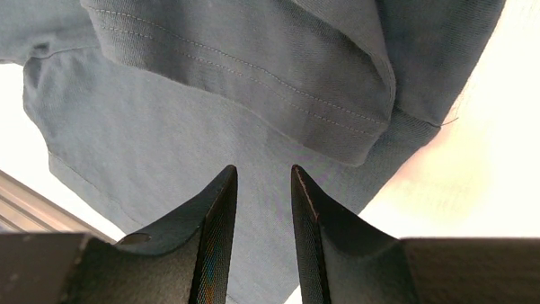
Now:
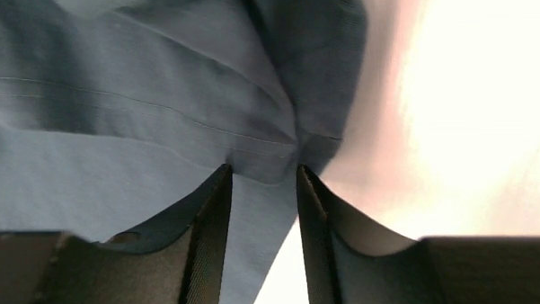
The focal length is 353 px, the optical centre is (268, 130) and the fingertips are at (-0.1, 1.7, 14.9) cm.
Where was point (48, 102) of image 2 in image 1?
[154, 44]
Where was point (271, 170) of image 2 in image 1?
[356, 147]
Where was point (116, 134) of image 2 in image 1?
[205, 88]
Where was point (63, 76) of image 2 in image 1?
[169, 23]
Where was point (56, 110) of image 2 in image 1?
[159, 53]
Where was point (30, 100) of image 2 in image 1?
[141, 39]
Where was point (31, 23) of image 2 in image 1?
out of view
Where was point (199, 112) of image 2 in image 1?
[295, 77]
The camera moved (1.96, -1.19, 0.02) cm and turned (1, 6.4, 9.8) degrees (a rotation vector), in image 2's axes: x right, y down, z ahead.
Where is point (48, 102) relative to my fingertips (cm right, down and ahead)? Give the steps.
Same point in image 1: (154, 44)
Lens distortion: small
Corrected for the turn = (154, 44) rotated by (-1, -6.4, -9.8) degrees = (96, 72)
Shift in x = 96 - 48 = 48 px
Pixels from centre = 96 - 268 = -172 px
Depth = (focal length * move right - pixels from centre * move ahead) / shift = (353 * 1.96 - (-172) * 0.02) / 48 = (691.88 - (-3.44)) / 48 = 695.32 / 48 = 14.5 cm
Right of the camera ≈ -9.2 cm
Down from the camera ≈ -1.2 cm
From the fingertips = (right, down, depth) - fingertips = (-9.2, -1.2, 14.5) - (-0.1, 1.7, 14.9) = (-9.1, -2.9, -0.4) cm
Would the fingertips close on that exact spot? no
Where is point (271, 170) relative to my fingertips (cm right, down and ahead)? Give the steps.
Same point in image 1: (356, 147)
Lens distortion: small
Corrected for the turn = (356, 147) rotated by (-1, -6.4, -9.8) degrees = (317, 141)
Shift in x = 317 - 271 = 46 px
Pixels from centre = 317 - 268 = 49 px
Depth = (focal length * move right - pixels from centre * move ahead) / shift = (353 * 1.96 - 49 * 0.02) / 46 = (691.88 - 0.98) / 46 = 690.9 / 46 = 15.0 cm
Right of the camera = (x - centre x) * depth / focal length = (271 - 268) * 15.0 / 353 = 0.1 cm
Down from the camera = (y - centre y) * depth / focal length = (170 - 130) * 15.0 / 353 = 1.7 cm
From the fingertips = (right, down, depth) - fingertips = (0.1, 1.7, 15.0) - (-0.1, 1.7, 14.9) = (0.2, 0.0, 0.1) cm
Would the fingertips close on that exact spot? yes
